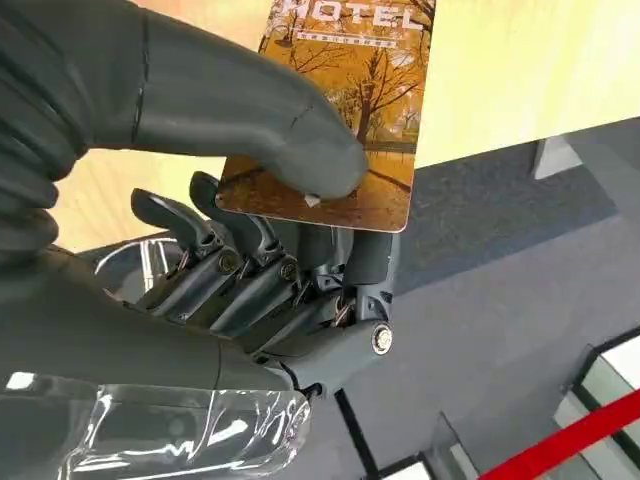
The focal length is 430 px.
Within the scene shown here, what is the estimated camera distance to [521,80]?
281mm

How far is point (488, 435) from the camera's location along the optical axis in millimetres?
3120

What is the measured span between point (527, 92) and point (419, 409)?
240.2cm

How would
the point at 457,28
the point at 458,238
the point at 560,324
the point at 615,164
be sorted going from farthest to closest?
the point at 560,324 → the point at 458,238 → the point at 615,164 → the point at 457,28

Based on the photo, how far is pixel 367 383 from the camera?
6.637 feet

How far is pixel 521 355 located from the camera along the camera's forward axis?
8.048 ft

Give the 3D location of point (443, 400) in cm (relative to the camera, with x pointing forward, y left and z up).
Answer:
(244.4, -71.7, -93.1)

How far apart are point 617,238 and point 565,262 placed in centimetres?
31.7

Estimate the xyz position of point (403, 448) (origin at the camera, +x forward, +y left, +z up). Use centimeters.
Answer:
(266.0, -52.6, -131.0)

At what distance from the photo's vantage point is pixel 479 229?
5.219ft

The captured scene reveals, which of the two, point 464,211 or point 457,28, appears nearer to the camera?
point 457,28

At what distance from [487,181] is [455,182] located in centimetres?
13.5

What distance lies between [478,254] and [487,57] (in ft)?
5.030

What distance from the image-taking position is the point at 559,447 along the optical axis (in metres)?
0.773

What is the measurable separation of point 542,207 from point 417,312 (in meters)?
0.658

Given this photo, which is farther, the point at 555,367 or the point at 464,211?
the point at 555,367

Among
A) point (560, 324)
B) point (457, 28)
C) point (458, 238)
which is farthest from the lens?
point (560, 324)

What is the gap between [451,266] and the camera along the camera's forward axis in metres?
1.676

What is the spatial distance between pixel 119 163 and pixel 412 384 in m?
2.188

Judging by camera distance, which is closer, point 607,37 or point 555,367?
point 607,37

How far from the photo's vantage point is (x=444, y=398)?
95.71 inches

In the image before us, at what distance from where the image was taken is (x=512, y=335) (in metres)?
2.249

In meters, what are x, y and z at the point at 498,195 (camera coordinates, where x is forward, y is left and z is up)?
(1.512, -0.644, 0.160)
